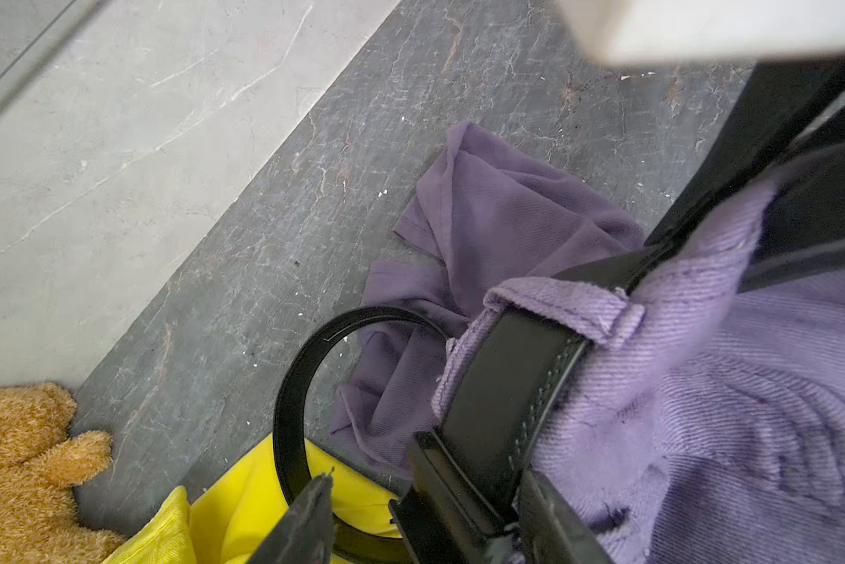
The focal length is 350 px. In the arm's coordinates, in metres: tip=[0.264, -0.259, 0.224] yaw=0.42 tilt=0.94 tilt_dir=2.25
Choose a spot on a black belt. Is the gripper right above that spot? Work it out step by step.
Black belt: at (506, 396)
Where the gripper would land: (431, 497)
Offset right in the image ≈ 0.025 m
Offset up in the image ≈ 0.023 m
Image right, in the arm's axes = (cos(yaw), sin(yaw)) = (cos(0.42), sin(0.42)) = (0.913, 0.408)
Image up, in the arm's axes = (-sin(yaw), cos(yaw)) = (-0.408, 0.913)
Move = offset right · image right + offset up · image up = 0.025 · (0.913, 0.408) + 0.023 · (-0.408, 0.913) = (0.013, 0.031) m
Goal = tip + move = (0.264, -0.259) + (0.013, 0.031) = (0.277, -0.228) m
Distance to move = √(0.013² + 0.031²) = 0.034 m
Lined up (within 0.02 m)? 0.034 ≥ 0.02, so no
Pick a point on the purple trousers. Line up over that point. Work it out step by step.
Purple trousers: at (738, 435)
Where the gripper would land: (431, 497)
Offset right in the image ≈ 0.088 m
Offset up in the image ≈ 0.015 m
Image right, in the arm's axes = (cos(yaw), sin(yaw)) = (cos(0.42), sin(0.42)) = (0.913, 0.408)
Image up, in the arm's axes = (-sin(yaw), cos(yaw)) = (-0.408, 0.913)
Move = offset right · image right + offset up · image up = 0.088 · (0.913, 0.408) + 0.015 · (-0.408, 0.913) = (0.074, 0.050) m
Goal = tip + move = (0.264, -0.259) + (0.074, 0.050) = (0.338, -0.209) m
Distance to move = √(0.074² + 0.050²) = 0.089 m
Lined up to begin with (within 0.02 m)? 0.089 ≥ 0.02, so no
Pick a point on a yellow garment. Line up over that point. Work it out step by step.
Yellow garment: at (229, 550)
Where the gripper would land: (431, 497)
Offset right in the image ≈ -0.243 m
Offset up in the image ≈ -0.052 m
Image right, in the arm's axes = (cos(yaw), sin(yaw)) = (cos(0.42), sin(0.42)) = (0.913, 0.408)
Image up, in the arm's axes = (-sin(yaw), cos(yaw)) = (-0.408, 0.913)
Move = offset right · image right + offset up · image up = -0.243 · (0.913, 0.408) + (-0.052) · (-0.408, 0.913) = (-0.201, -0.147) m
Goal = tip + move = (0.264, -0.259) + (-0.201, -0.147) = (0.063, -0.406) m
Distance to move = √((-0.201)² + (-0.147)²) = 0.249 m
Lined up to begin with (within 0.02 m)? 0.249 ≥ 0.02, so no
